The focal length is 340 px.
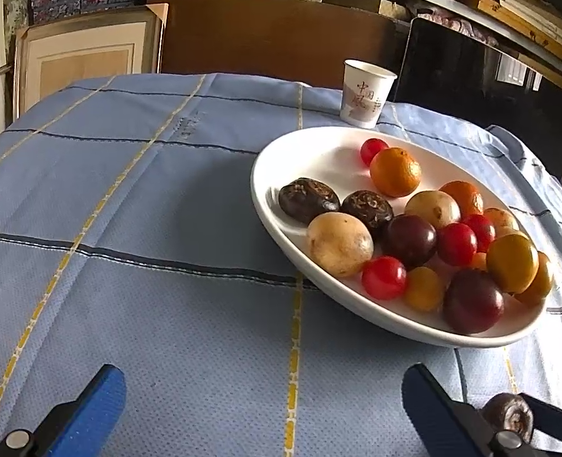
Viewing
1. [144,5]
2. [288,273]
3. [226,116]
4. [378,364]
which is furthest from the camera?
[144,5]

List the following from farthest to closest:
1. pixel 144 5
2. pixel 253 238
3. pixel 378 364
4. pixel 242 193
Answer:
1. pixel 144 5
2. pixel 242 193
3. pixel 253 238
4. pixel 378 364

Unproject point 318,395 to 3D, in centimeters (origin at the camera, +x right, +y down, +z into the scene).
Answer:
(2.0, 8.5, 16.0)

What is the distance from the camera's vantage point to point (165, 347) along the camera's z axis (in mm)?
167

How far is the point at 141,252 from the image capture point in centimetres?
21.6

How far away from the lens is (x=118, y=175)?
282mm

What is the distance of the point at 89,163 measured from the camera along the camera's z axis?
0.293m

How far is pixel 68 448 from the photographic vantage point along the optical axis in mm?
59

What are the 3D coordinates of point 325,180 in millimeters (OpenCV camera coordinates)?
(40, -44, 306)

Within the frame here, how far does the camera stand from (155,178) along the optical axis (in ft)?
0.933

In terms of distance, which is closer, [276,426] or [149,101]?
[276,426]

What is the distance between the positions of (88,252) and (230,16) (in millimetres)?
1155

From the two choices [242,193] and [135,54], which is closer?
[242,193]

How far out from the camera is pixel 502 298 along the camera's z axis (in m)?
0.176

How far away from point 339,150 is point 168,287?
217mm

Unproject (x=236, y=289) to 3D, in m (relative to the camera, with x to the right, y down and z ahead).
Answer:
(-0.027, 0.037, 0.205)

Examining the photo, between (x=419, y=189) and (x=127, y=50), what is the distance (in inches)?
45.56

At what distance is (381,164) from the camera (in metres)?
0.290

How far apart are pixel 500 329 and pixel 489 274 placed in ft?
0.124

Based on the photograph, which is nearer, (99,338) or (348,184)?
(99,338)

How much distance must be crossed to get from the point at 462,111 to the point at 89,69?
1414 mm

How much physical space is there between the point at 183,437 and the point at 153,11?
1295 mm

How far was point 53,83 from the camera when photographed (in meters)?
1.033
